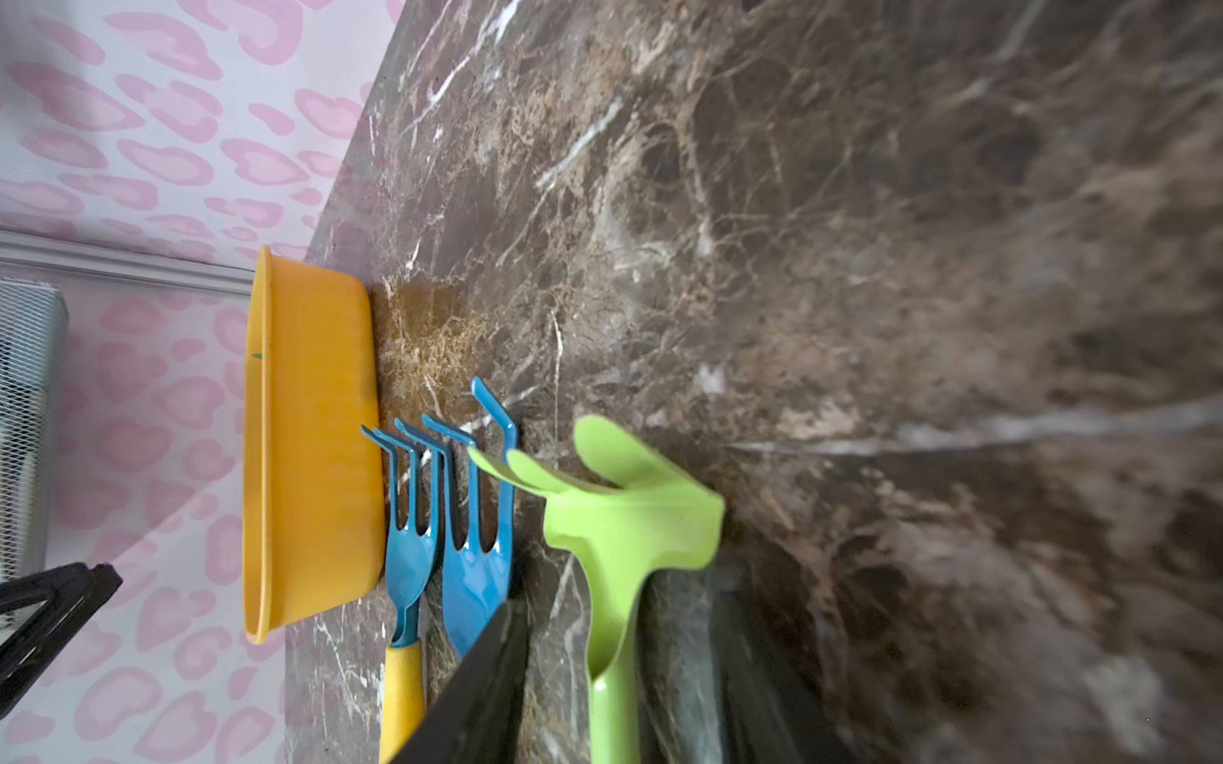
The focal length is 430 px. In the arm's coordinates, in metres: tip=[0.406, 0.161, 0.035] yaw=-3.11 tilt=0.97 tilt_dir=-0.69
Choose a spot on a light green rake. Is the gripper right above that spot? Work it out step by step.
Light green rake: pixel (630, 522)
Where the gripper would land: (689, 606)
Error right in the image: about -0.015 m
Error up in the image: about 0.018 m
Image right, in the arm's axes = (cos(yaw), sin(yaw)) = (cos(-3.11), sin(-3.11)) = (-1.000, -0.032)
Image up, in the arm's axes = (-sin(yaw), cos(yaw)) = (0.032, -1.000)
Move = error right * image right + error up * image up = -0.015 * (-1.000, -0.032) + 0.018 * (0.032, -1.000) = (0.016, -0.018) m
New position = tip + move = (0.406, 0.161) + (0.016, -0.018) = (0.422, 0.143) m
Length of the move = sqrt(0.016^2 + (-0.018)^2) = 0.024 m
Lined up (within 0.02 m)? 0.024 >= 0.02, so no
